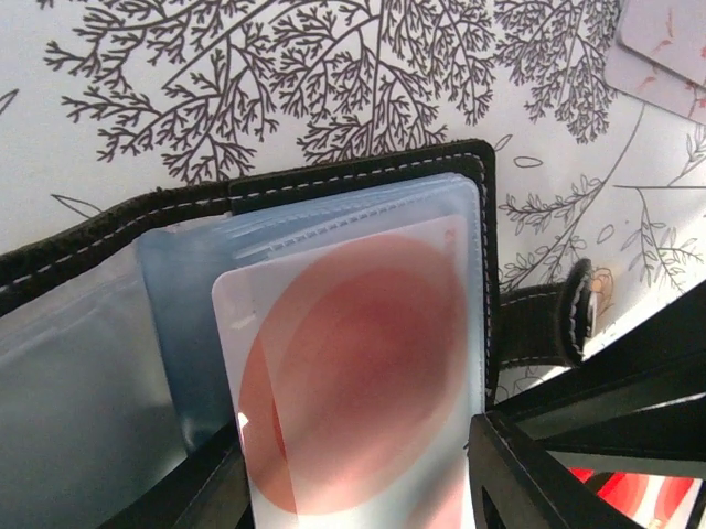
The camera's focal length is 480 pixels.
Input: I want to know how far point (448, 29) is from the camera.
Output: 94 mm
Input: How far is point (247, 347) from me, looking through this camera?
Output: 76 mm
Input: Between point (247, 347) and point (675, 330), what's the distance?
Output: 87 mm
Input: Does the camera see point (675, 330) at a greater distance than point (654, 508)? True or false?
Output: false
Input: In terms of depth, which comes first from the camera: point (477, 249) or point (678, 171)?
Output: point (477, 249)
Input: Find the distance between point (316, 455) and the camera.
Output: 87 mm
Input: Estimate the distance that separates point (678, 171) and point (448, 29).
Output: 92 mm
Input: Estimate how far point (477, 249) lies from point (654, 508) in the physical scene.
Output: 175 mm
